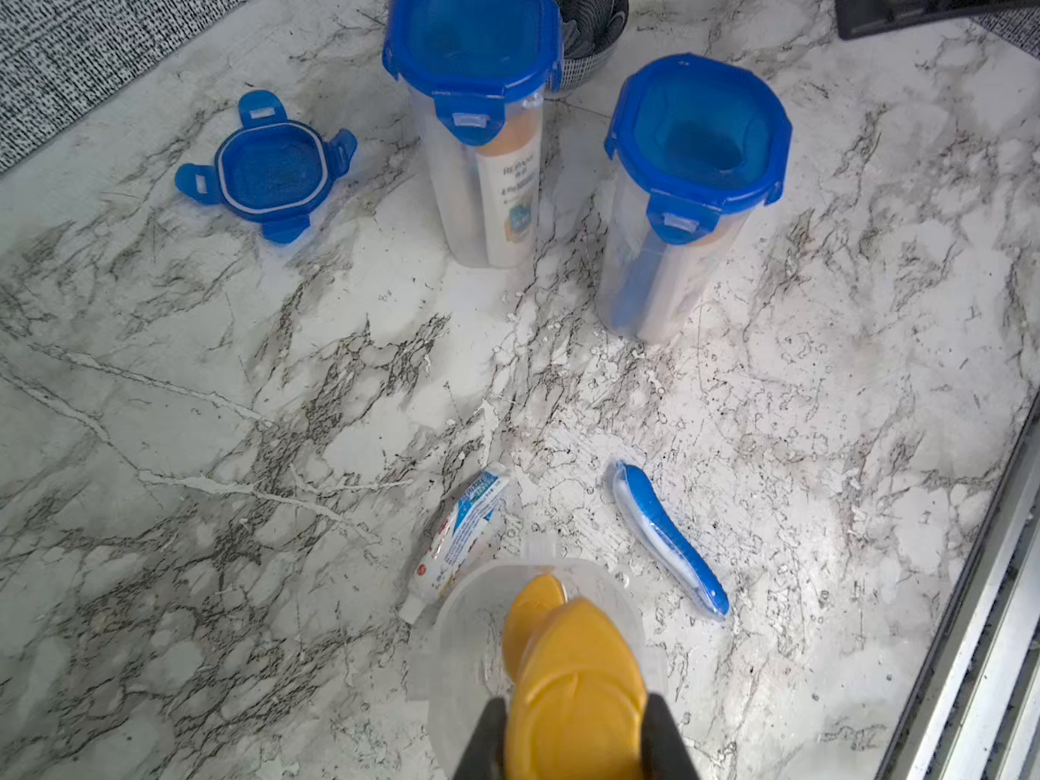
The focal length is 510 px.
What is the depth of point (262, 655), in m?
0.285
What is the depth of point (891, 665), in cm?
31.6
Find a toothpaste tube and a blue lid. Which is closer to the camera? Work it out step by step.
Toothpaste tube: pixel (452, 540), depth ≈ 29.9 cm
Blue lid: pixel (698, 135), depth ≈ 23.6 cm
Compare the depths: 23.6 < 29.9
Closer to the camera: blue lid
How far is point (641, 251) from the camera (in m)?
0.273
